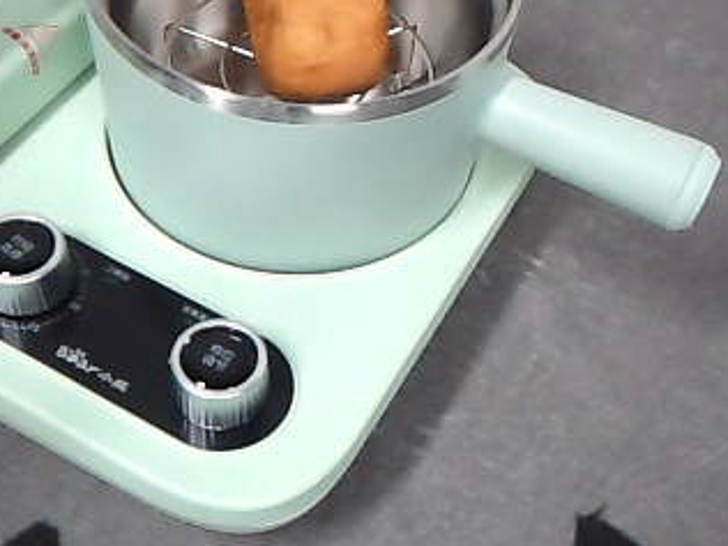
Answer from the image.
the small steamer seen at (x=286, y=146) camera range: 13.2 inches
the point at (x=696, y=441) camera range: 16.9 inches
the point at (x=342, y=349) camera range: 14.7 inches
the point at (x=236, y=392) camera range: 13.3 inches
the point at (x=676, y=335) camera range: 18.1 inches
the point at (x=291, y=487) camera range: 13.3 inches
